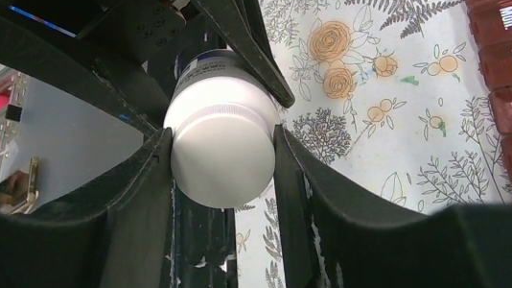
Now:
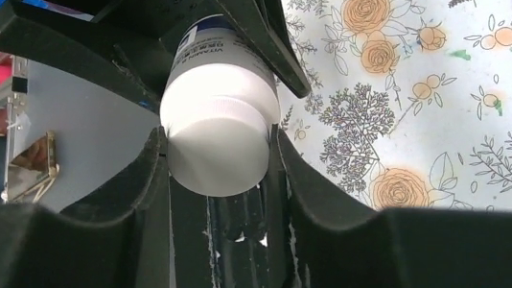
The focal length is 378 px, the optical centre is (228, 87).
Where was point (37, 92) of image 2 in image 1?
[29, 121]
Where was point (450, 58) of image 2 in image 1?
[400, 83]
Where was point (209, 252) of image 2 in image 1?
[170, 278]
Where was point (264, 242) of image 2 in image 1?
[224, 266]
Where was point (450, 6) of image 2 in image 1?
[401, 37]
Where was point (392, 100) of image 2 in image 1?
[349, 123]
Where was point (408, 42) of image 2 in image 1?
[365, 70]
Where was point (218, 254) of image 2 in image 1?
[178, 281]
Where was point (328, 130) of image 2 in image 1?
hidden
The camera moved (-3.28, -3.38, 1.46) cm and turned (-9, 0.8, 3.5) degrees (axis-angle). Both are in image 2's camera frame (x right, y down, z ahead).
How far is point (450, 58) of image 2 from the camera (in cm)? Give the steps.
In image 1: (400, 83)
Lens distortion: small
Without the rotation = (400, 83) rotated by (9, -0.8, -3.5) degrees = (394, 13)
Parallax in x = 394 - 450 = -56 px
Pixels from centre = 394 - 228 = 166 px
Depth = (focal length × move right - pixels from centre × move ahead) / parallax = (378 × (-3.28) - 166 × 1.46) / (-56) = (-1239.84 - 242.36) / (-56) = -1482.2 / (-56) = 26.5 cm
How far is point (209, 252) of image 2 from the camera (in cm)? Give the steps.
In image 1: (170, 278)
Lens distortion: small
Without the rotation = (170, 278) rotated by (9, -0.8, -3.5) degrees = (178, 212)
Parallax in y = 212 - 252 = -40 px
Pixels from centre = 212 - 87 = 125 px
Depth = (focal length × move down - pixels from centre × move ahead) / parallax = (378 × (-3.38) - 125 × 1.46) / (-40) = (-1277.64 - 182.5) / (-40) = -1460.14 / (-40) = 36.5 cm
